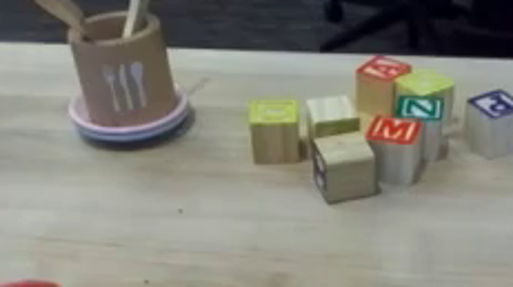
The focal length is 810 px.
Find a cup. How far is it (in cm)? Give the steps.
Position in the image: (121, 65)
Opposite edges: (109, 14), (136, 122)
Size in pixels = √((136 - 109)² + (122 - 14)²) = 111 px
Actual size ≈ 7.5 cm
Depth = focal length · actual size / size in pixels = 810 · 7.5 / 111 = 54.7 cm
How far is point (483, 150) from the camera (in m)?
0.528
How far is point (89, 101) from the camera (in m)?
0.528
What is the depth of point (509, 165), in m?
0.523
